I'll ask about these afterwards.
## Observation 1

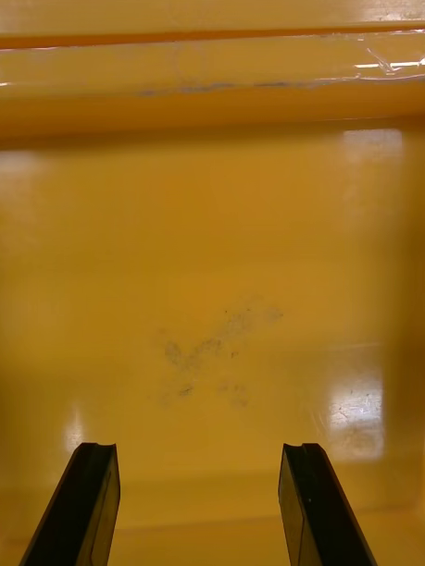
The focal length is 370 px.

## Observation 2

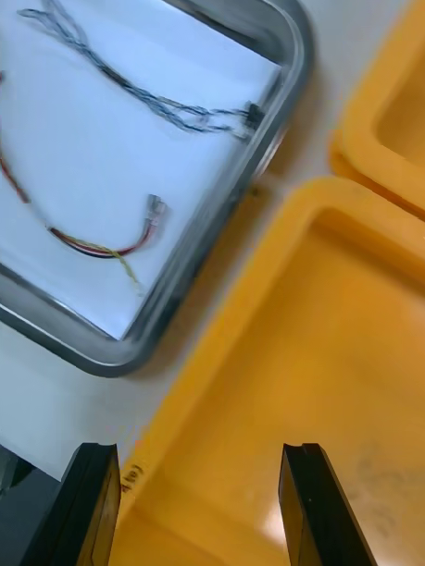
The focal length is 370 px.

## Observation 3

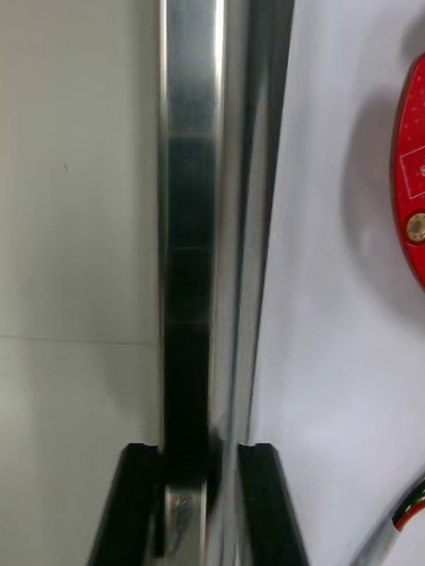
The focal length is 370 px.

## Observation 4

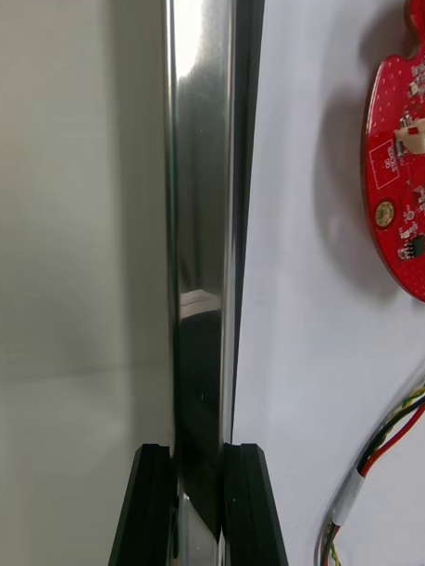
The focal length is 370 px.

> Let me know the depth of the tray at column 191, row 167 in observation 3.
7.1 cm
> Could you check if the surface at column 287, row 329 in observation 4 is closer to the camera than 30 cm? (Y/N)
Y
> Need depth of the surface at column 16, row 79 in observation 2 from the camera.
24.0 cm
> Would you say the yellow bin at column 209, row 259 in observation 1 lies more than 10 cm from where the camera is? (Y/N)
Y
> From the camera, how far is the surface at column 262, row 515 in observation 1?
26.6 cm
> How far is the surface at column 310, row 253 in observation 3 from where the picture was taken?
9.5 cm
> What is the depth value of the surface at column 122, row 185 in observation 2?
24.8 cm
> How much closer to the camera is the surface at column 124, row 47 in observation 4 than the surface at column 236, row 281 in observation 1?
14.2 cm
